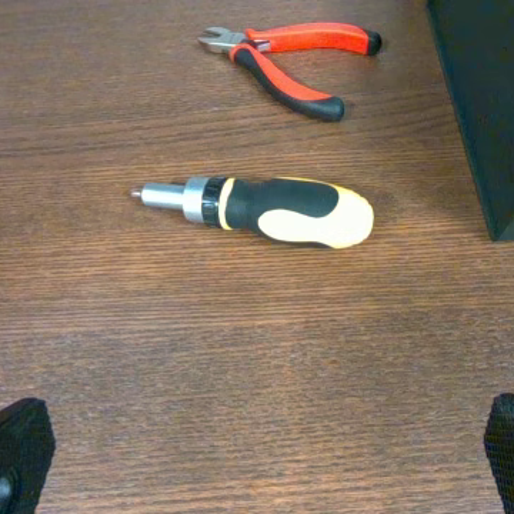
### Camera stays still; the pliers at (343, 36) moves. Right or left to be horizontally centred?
Left

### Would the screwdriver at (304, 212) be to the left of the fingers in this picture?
No

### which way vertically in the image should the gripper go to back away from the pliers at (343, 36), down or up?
Down

